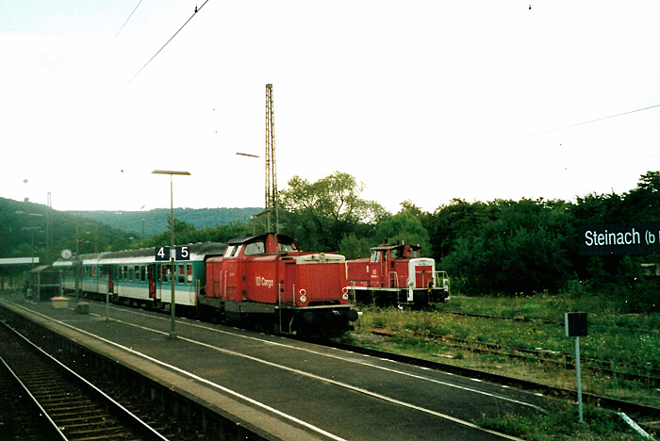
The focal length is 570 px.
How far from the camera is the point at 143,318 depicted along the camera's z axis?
2864cm

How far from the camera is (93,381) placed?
1492 centimetres

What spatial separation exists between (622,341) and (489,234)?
22.2 metres

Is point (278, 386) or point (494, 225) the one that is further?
point (494, 225)

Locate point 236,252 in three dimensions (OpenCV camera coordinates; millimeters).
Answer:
(-3739, 1259, 22812)

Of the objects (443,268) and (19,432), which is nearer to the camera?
(19,432)

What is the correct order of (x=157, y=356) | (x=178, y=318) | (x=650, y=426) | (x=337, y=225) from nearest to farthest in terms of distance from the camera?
(x=650, y=426), (x=157, y=356), (x=178, y=318), (x=337, y=225)

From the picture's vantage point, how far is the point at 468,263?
39125mm

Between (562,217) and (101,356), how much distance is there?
31.9 metres

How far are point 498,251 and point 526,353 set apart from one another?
20.9 metres

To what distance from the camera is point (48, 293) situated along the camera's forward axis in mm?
44594

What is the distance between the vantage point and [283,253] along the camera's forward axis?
20125mm

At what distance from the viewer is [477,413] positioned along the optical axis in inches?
383

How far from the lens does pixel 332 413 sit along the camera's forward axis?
9836 mm

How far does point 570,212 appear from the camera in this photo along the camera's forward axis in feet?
137

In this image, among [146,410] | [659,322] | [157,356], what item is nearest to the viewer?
[146,410]

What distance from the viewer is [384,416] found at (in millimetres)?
9539

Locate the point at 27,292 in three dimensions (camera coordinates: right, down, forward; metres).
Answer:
(-26.25, 6.27, 49.72)

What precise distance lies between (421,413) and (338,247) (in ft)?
174

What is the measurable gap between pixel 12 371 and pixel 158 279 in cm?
1565

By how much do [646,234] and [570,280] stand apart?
29.8 meters

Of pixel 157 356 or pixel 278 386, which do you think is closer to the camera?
pixel 278 386

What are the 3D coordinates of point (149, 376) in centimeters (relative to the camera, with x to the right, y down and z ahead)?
(-394, 341, 1250)
